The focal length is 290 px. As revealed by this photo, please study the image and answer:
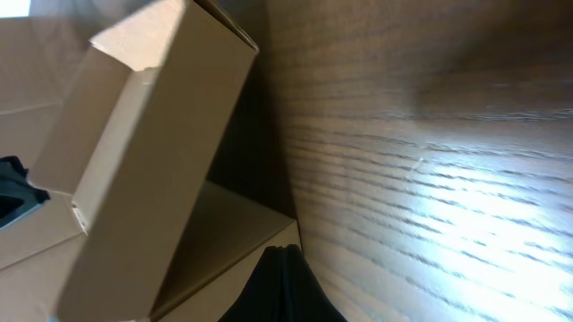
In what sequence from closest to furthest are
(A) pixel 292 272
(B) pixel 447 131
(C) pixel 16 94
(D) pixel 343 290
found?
(A) pixel 292 272, (B) pixel 447 131, (D) pixel 343 290, (C) pixel 16 94

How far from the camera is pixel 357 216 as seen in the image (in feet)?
0.48

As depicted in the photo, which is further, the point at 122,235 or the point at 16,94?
the point at 16,94

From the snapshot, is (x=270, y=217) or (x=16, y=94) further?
(x=16, y=94)

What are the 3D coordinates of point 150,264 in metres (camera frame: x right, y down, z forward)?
(-0.057, 0.045, 0.124)

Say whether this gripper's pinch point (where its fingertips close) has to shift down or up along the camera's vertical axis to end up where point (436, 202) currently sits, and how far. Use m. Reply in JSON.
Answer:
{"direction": "up", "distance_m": 0.018}

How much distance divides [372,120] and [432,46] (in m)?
0.04

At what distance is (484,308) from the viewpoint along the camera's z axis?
11.4 centimetres

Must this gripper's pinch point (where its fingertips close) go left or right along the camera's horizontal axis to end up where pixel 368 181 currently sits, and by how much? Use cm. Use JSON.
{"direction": "right", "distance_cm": 3.9}

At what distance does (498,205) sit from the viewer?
96 millimetres

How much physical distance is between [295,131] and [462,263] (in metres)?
0.10

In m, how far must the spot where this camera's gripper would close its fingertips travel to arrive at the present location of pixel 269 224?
0.09

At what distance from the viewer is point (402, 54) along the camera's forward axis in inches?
3.94

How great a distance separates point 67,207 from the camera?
836 millimetres

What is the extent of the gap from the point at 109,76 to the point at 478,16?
11.19 inches

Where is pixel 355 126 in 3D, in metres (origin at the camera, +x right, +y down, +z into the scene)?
(0.031, -0.014, 0.126)

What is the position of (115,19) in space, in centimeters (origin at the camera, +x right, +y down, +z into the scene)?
(-16.6, -13.9, 28.5)

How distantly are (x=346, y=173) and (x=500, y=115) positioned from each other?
67mm

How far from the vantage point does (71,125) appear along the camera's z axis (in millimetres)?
253

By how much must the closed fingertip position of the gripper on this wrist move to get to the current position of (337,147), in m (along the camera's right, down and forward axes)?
(0.025, -0.041, 0.043)

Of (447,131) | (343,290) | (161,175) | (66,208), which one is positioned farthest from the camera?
(66,208)

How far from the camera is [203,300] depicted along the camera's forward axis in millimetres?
144

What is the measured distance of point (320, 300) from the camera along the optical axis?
6.1cm

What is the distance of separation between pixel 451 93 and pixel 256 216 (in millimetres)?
139

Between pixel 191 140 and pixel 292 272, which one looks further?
pixel 191 140

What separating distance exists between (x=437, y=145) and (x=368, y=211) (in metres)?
0.05

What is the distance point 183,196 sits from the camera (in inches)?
5.13
